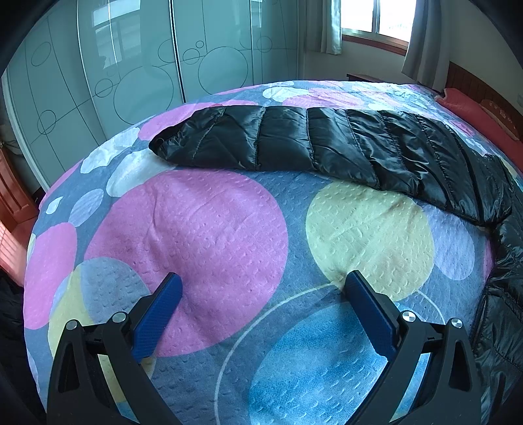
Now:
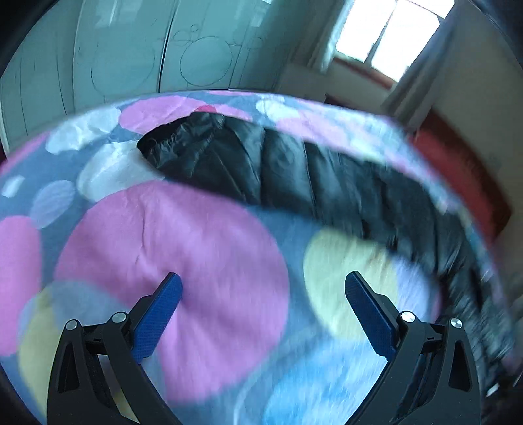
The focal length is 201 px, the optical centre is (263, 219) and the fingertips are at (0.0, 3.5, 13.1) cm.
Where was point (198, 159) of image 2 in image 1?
[199, 144]
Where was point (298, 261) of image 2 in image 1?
[299, 216]
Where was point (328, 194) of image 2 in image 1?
[331, 149]
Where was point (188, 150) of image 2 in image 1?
[191, 139]
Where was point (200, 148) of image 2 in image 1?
[202, 136]
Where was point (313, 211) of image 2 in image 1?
[315, 167]
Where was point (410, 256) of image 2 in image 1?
[444, 204]
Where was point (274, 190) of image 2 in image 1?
[271, 154]
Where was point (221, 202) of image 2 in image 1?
[224, 174]
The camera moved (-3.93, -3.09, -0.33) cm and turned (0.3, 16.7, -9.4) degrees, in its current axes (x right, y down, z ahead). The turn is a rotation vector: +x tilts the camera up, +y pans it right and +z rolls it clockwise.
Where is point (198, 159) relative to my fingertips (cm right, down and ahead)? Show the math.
Same point in image 1: (199, 144)
Lens distortion: small
Without the rotation = (199, 144) rotated by (-0.3, -16.7, 9.4) degrees = (142, 119)
Parallax in x = 142 - 198 = -56 px
Pixels from centre = 142 - 263 = -121 px
Depth = (focal length * move right - pixels from centre * move ahead) / parallax = (201 * (-3.93) - (-121) * (-0.33)) / (-56) = (-789.93 - 39.93) / (-56) = -829.86 / (-56) = 14.8 cm
Right of the camera: about -5.2 cm
Down from the camera: about -4.7 cm
Offset = (right, down, depth) - fingertips = (-5.2, -4.7, 14.8) - (0.0, 3.5, 13.1) = (-5.2, -8.2, 1.7) cm
Between the fingers? no
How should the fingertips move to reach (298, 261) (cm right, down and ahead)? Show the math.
Same point in image 1: (299, 216)
Lens distortion: small
Without the rotation = (299, 216) rotated by (-0.3, -16.7, 9.4) degrees = (240, 218)
Parallax in x = 240 - 298 = -58 px
Pixels from centre = 240 - 263 = -23 px
Depth = (focal length * move right - pixels from centre * move ahead) / parallax = (201 * (-3.93) - (-23) * (-0.33)) / (-58) = (-789.93 - 7.59) / (-58) = -797.52 / (-58) = 13.8 cm
Right of the camera = (x - centre x) * depth / focal length = (298 - 263) * 13.8 / 201 = 2.4 cm
Down from the camera = (y - centre y) * depth / focal length = (261 - 219) * 13.8 / 201 = 2.9 cm
Offset = (right, down, depth) - fingertips = (2.4, 2.9, 13.8) - (0.0, 3.5, 13.1) = (2.4, -0.6, 0.7) cm
Between the fingers? maybe
